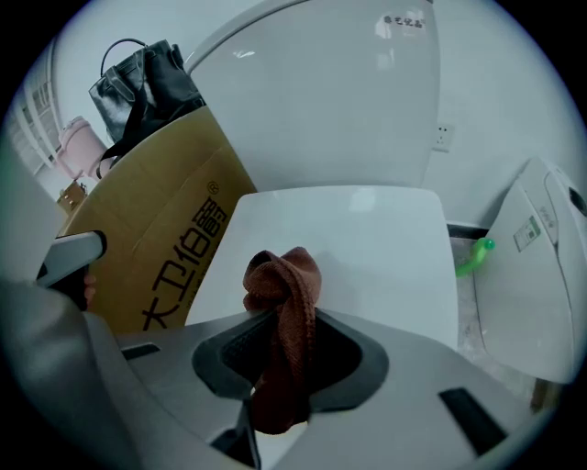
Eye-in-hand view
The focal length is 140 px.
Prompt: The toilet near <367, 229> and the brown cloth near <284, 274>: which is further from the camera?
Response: The toilet.

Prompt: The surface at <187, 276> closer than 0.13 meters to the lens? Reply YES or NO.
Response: NO.

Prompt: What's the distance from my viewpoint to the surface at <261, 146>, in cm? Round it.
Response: 22 centimeters.

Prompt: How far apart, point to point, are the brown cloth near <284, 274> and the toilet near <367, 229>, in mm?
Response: 120 millimeters.

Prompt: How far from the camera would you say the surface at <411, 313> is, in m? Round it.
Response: 0.11 meters.

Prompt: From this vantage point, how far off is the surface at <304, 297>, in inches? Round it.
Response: 3 inches.

